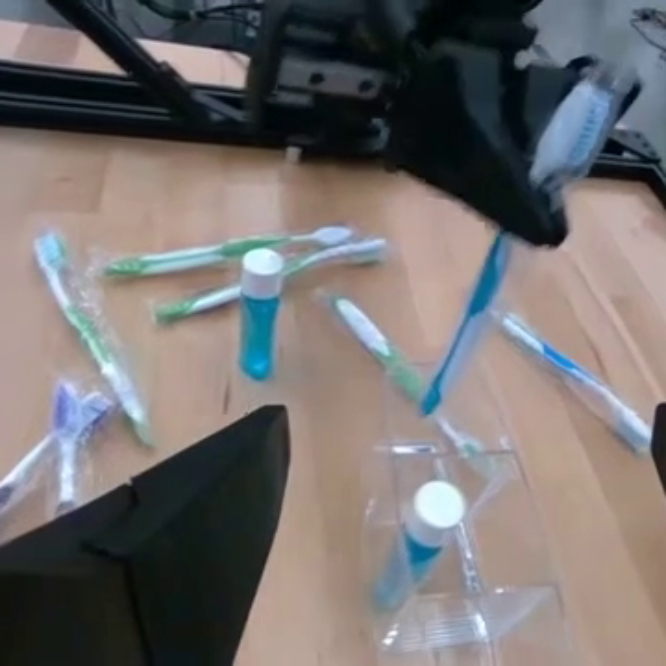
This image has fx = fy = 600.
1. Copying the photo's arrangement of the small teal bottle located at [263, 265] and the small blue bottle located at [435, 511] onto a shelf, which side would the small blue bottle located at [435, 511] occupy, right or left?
right
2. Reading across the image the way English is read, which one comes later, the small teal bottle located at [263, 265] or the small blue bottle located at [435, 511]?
the small blue bottle
